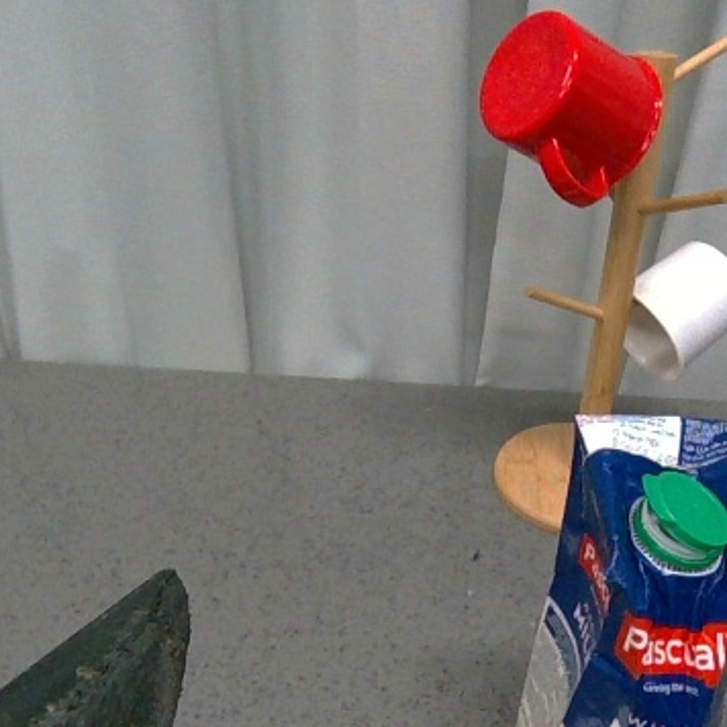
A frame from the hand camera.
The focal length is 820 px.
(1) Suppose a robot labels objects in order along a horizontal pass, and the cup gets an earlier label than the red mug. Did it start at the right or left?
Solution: right
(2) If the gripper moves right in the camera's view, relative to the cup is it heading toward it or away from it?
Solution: toward it
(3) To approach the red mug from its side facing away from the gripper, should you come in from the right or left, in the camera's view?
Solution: right
